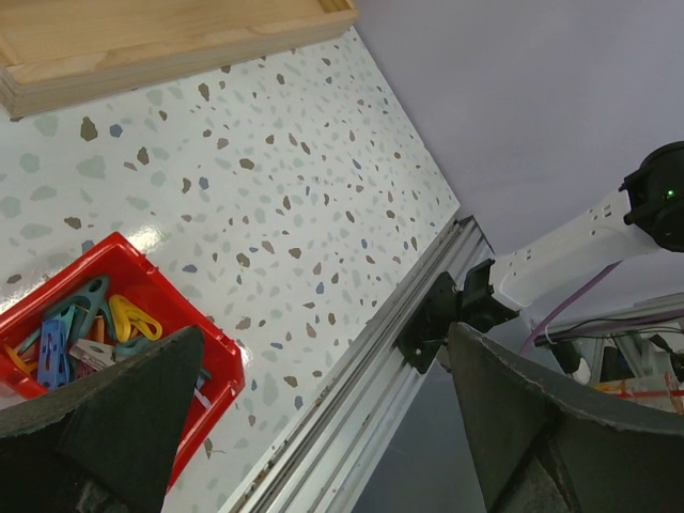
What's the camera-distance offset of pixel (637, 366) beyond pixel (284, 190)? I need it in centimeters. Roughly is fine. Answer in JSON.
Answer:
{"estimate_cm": 52}
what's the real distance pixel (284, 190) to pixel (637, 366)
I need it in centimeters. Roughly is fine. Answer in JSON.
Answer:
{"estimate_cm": 106}
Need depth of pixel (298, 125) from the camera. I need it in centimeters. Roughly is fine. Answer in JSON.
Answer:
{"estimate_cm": 62}
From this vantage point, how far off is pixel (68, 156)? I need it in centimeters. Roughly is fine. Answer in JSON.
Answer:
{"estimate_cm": 39}
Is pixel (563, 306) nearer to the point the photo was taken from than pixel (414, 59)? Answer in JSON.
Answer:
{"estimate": true}
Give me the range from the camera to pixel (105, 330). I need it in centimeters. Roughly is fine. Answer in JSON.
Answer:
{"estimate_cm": 35}
